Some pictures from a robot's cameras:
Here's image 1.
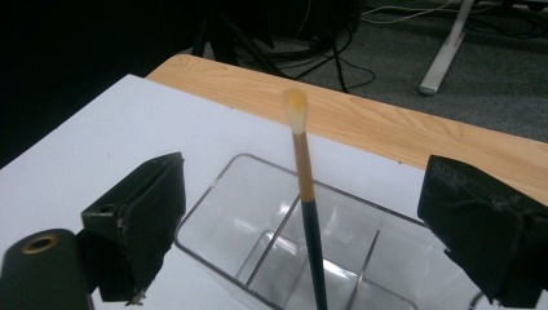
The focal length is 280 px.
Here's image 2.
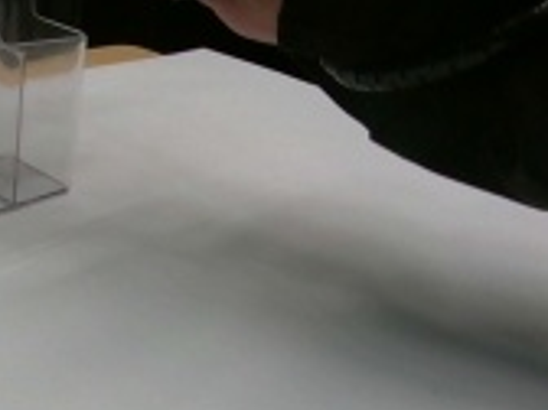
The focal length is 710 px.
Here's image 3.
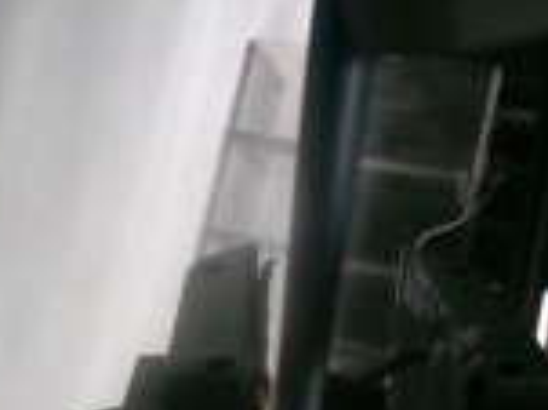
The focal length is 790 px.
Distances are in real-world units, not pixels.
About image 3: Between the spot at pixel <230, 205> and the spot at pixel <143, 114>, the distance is 0.08 m.
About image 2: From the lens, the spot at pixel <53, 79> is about 0.34 m away.
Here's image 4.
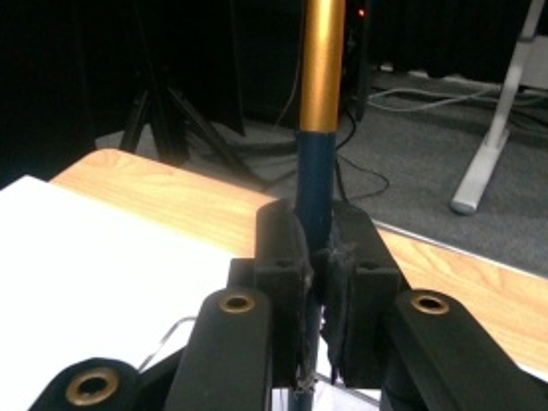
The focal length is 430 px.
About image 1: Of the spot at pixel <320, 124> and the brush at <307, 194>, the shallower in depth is the brush at <307, 194>.
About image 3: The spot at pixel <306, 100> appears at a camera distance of 0.10 m.
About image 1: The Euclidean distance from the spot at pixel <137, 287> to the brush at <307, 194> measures 0.09 m.
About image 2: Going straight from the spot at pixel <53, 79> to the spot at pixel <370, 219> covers 0.20 m.
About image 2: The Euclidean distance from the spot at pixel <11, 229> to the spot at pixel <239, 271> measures 0.11 m.
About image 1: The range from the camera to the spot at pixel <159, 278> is 0.22 m.
